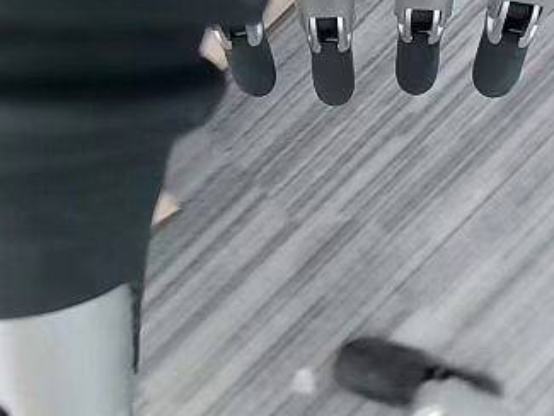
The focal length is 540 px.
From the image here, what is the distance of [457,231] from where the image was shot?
1.875 ft

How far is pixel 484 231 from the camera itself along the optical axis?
0.567 meters

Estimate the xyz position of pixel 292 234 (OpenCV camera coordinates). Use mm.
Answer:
(17, 30, 599)

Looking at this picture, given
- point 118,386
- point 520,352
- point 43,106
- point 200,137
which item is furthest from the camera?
point 200,137

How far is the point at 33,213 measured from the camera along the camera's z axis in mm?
62

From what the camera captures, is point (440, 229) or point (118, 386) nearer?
point (118, 386)

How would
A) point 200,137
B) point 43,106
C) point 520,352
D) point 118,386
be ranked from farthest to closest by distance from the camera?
point 200,137, point 520,352, point 118,386, point 43,106

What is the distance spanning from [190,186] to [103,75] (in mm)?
572

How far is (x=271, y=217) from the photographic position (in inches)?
23.82

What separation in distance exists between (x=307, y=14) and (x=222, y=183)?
1.504ft

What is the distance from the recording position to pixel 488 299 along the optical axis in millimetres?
557

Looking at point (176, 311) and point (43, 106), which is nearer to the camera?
point (43, 106)

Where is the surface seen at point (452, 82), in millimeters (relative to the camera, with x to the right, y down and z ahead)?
(198, -142, 595)

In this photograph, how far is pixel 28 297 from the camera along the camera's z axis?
68 millimetres

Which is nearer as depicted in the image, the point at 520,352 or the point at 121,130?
the point at 121,130

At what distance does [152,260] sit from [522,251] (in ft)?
1.338

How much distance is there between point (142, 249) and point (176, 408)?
0.560 m

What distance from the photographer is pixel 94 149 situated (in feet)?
0.202

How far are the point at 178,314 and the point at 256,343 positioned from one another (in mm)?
94

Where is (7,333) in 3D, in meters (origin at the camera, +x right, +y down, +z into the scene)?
(-0.034, 0.016, 0.070)

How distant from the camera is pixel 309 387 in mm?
574

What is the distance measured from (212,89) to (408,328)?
0.537 metres

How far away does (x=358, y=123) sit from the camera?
0.605 meters
